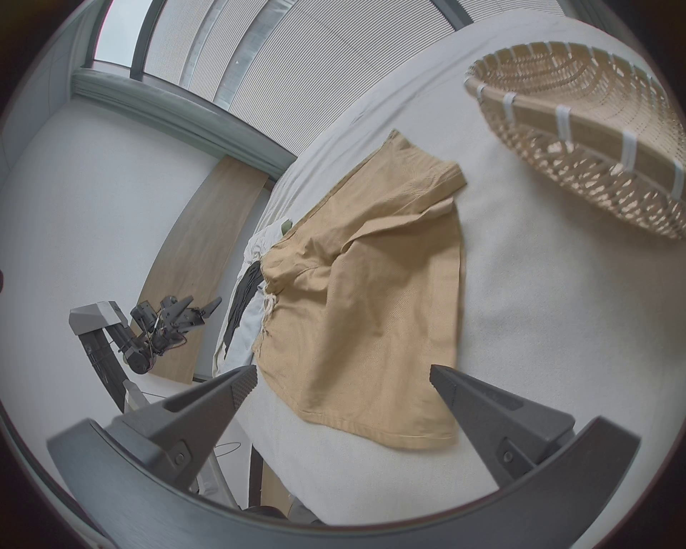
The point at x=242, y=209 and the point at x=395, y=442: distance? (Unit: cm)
It's about 136.5 centimetres.
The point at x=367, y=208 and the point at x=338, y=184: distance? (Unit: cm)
It's about 21.9 centimetres.
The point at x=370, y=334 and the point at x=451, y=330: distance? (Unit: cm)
It's about 8.7 centimetres.
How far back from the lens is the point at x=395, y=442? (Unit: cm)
Roughly 12.5 centimetres from the viewpoint.
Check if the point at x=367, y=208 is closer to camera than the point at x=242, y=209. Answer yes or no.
Yes.
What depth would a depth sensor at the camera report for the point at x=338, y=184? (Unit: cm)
Around 38.5 centimetres.
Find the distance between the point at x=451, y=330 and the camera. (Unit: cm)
It's roughly 12.6 centimetres from the lens.
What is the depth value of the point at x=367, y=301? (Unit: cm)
18.9 centimetres from the camera.
